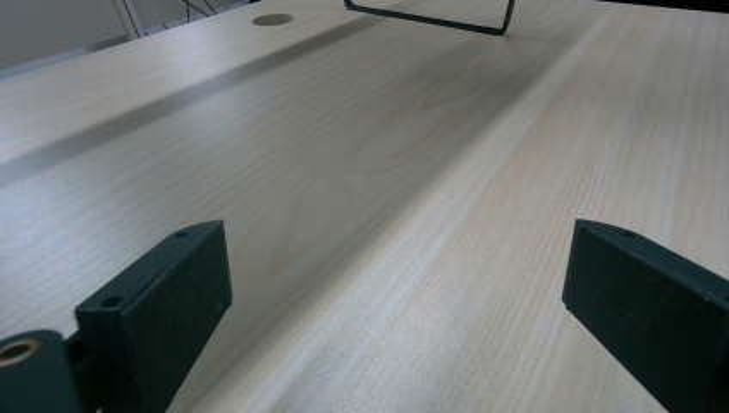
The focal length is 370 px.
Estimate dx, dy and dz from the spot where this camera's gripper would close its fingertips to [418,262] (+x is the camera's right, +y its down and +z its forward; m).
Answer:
(0.016, 0.019, 0.064)

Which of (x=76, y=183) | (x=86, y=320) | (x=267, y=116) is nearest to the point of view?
(x=86, y=320)

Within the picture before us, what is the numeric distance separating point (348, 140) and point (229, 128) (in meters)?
0.092

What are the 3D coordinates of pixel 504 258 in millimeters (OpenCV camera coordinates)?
(67, 25, 178)

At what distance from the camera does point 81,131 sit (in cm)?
27.9

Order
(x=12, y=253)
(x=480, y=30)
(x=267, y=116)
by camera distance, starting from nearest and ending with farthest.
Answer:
(x=12, y=253) < (x=267, y=116) < (x=480, y=30)

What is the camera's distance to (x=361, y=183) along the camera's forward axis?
8.86 inches

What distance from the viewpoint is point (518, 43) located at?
1.312 feet

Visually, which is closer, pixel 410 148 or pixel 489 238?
pixel 489 238

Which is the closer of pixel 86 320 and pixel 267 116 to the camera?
pixel 86 320

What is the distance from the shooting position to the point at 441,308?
0.159m

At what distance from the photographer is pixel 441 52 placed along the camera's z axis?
385mm

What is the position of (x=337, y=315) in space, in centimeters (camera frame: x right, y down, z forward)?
(-1.1, 4.6, 15.7)

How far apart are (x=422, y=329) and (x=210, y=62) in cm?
34.6

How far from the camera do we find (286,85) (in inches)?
13.11

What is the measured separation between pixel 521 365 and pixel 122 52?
1.561 ft

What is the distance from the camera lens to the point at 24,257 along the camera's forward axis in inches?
7.32

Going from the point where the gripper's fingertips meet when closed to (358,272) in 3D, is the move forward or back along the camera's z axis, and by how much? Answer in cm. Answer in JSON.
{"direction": "forward", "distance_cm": 6.1}

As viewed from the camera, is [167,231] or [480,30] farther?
[480,30]

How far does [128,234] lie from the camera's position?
0.645ft

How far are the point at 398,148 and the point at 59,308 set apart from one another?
0.199m

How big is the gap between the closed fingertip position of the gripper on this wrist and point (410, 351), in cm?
5.9

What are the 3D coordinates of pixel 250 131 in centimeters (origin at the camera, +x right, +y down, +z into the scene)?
(-8.4, -5.5, 27.4)

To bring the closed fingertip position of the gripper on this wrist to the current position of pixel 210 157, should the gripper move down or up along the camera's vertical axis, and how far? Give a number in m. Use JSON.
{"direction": "up", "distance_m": 0.041}

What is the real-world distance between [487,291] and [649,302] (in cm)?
9.4

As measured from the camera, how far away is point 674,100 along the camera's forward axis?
293 millimetres

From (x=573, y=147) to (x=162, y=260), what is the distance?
0.838 ft
